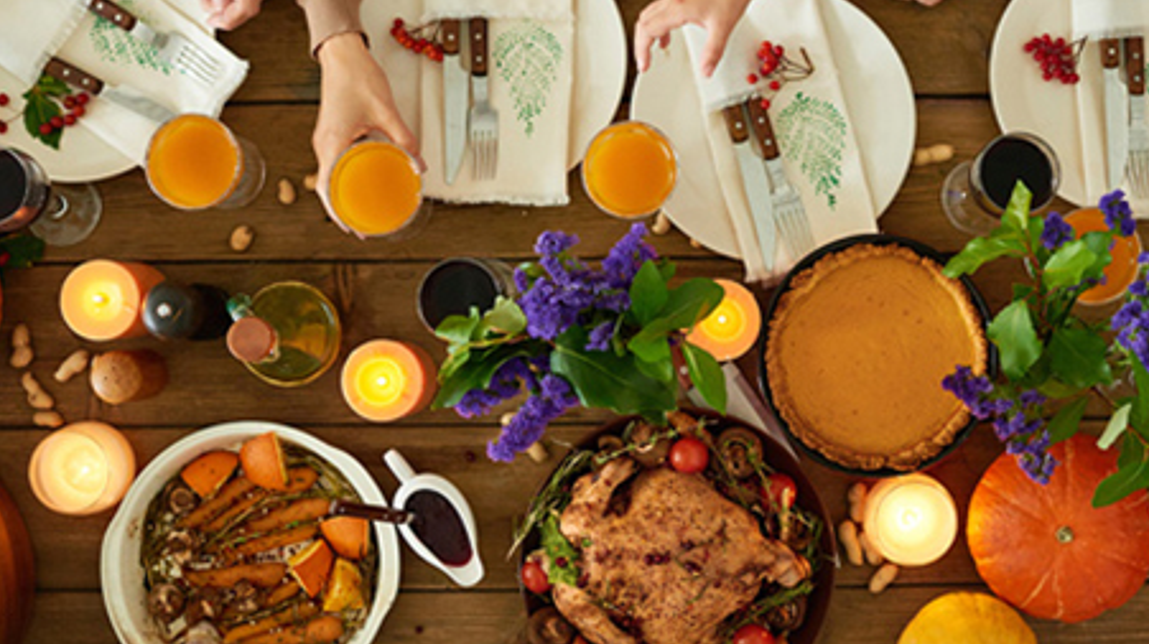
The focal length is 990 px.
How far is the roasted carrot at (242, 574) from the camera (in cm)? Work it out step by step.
Opposite edges: (184, 575), (286, 574)
Actual span parallel to the image plane ≈ 11.4 cm
Apparent span = √((286 − 184)² + (575 − 574)²) = 102 px
Depth = focal length × actual span / apparent span = 990 × 11.4 / 102 = 110.6 cm
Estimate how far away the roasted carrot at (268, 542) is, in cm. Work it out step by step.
Opposite edges: (230, 555), (318, 527)
Actual span parallel to the image plane ≈ 10.5 cm
Apparent span = √((318 − 230)² + (555 − 527)²) = 92 px
Depth = focal length × actual span / apparent span = 990 × 10.5 / 92 = 113.0 cm
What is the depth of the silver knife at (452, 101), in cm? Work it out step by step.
Opposite edges: (451, 19), (456, 179)
Actual span parallel to the image plane ≈ 19.5 cm
Apparent span = √((456 − 451)² + (179 − 19)²) = 160 px
Depth = focal length × actual span / apparent span = 990 × 19.5 / 160 = 120.7 cm
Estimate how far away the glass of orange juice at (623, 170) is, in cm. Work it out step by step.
Opposite edges: (629, 120), (629, 220)
Actual span parallel to the image plane ≈ 11.4 cm
Apparent span = 220 − 120 = 100 px
Depth = focal length × actual span / apparent span = 990 × 11.4 / 100 = 112.9 cm
